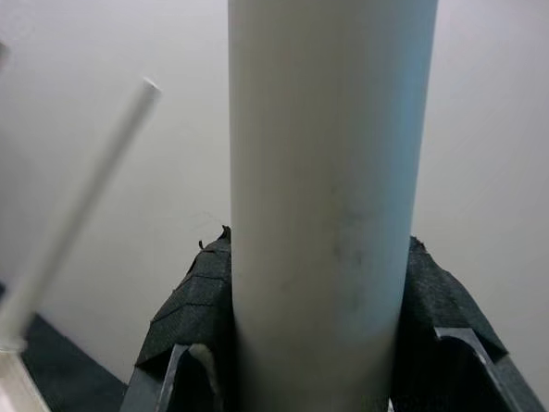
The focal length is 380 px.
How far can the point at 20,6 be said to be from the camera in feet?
2.587

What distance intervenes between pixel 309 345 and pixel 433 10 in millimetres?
56

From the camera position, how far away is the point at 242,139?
0.061m

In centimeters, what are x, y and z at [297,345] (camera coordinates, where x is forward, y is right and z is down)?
(6.2, 0.4, 2.3)

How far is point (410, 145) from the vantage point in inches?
2.33

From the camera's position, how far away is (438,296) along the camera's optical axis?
0.064 meters

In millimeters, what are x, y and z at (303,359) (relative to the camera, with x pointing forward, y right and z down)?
(62, 5, 25)

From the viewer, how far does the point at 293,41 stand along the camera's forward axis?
0.054 m

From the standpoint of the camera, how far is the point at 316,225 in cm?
5.7

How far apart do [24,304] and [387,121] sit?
1.727 feet

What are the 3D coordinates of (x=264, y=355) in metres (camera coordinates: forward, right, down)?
(0.065, -0.002, 0.025)

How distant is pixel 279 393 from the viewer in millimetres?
65

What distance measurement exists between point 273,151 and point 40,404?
494 millimetres

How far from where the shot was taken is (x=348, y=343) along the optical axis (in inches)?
2.43

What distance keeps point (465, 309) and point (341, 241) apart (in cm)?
2.4

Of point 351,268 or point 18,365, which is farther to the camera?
point 18,365

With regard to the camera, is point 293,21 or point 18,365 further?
point 18,365

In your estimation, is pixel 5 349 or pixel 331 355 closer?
pixel 331 355

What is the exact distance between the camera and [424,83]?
0.196 ft

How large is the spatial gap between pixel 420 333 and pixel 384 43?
4.4 centimetres
